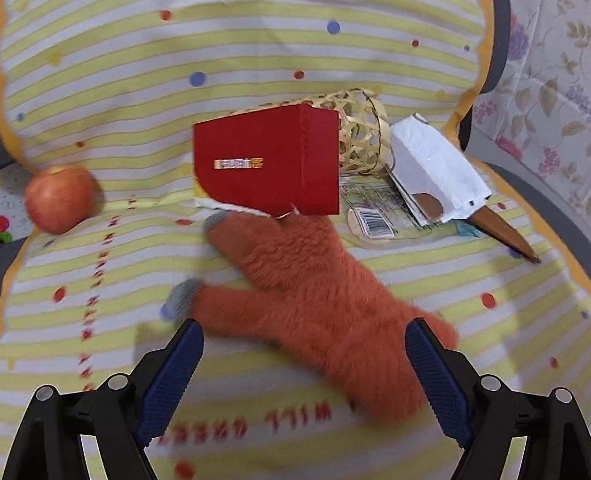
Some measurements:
the surface at (309, 112) further from lens than the surface at (145, 379)
a) Yes b) No
a) Yes
Depth of the surface at (131, 194) from the viewer?
a) 173 millimetres b) 689 millimetres c) 435 millimetres d) 274 millimetres
d) 274 millimetres
i need the depth for the surface at (325, 406)
a) 66 millimetres b) 126 millimetres
b) 126 millimetres
Tell me which of the surface at (284, 58) and the surface at (267, 113) sits nearer to the lens.
a) the surface at (267, 113) b) the surface at (284, 58)
a) the surface at (267, 113)
Camera-to-surface at (217, 3) range?
a) 174 millimetres b) 87 millimetres
a) 174 millimetres
